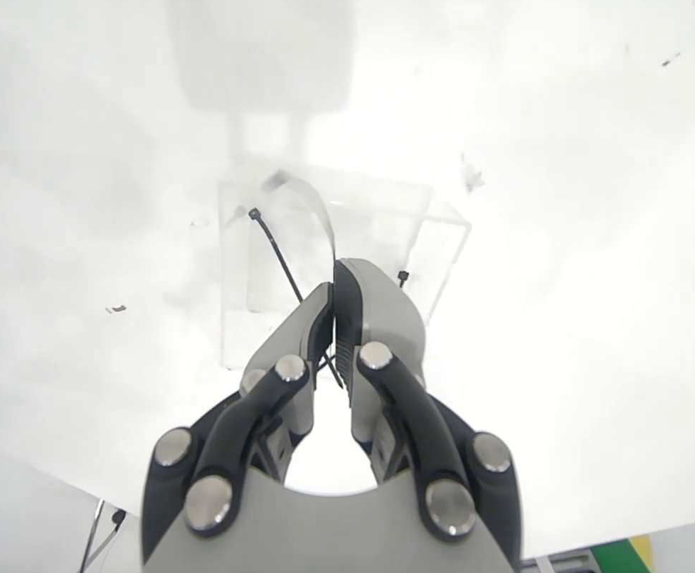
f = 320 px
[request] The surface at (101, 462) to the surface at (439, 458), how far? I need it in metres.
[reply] That's roughly 0.33 metres.
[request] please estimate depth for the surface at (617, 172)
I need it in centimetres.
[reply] Depth: 15 centimetres.
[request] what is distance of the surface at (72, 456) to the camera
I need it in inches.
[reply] The camera is 10 inches from the surface at (72, 456).
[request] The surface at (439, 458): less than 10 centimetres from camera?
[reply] Yes.
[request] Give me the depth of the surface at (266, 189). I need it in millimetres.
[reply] Looks like 147 millimetres.
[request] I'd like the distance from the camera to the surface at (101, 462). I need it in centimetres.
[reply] 27 centimetres.
